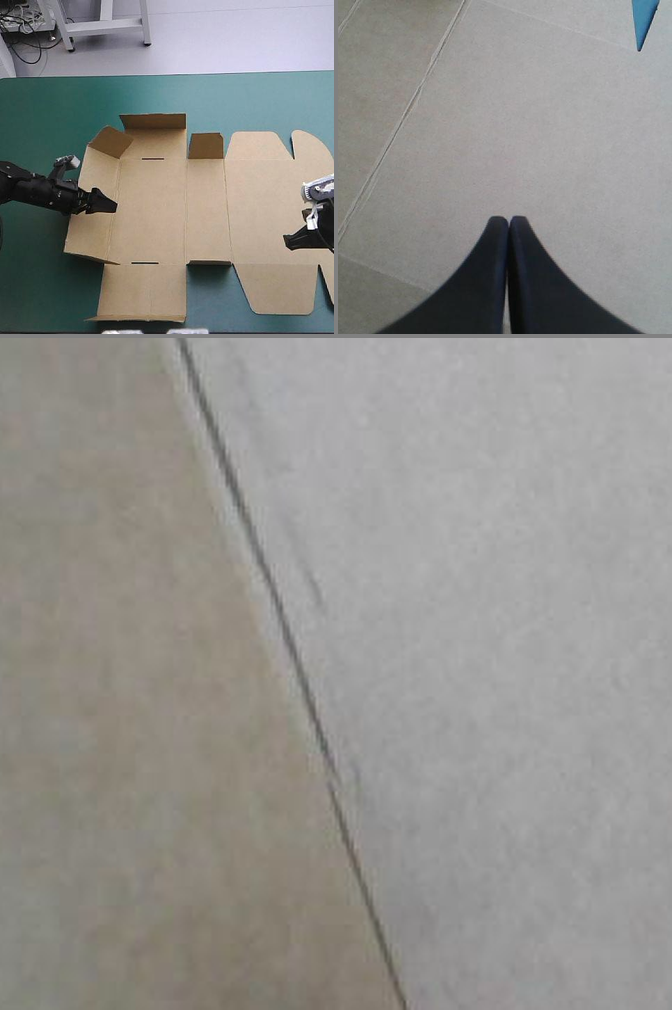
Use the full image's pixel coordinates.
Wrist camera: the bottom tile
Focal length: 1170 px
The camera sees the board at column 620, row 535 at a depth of 8 inches.
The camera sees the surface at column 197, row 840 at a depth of 6 inches.
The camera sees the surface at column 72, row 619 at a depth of 6 inches.
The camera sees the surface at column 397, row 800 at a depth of 7 inches.
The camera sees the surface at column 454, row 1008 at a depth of 7 inches.
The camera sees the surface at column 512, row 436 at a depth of 7 inches.
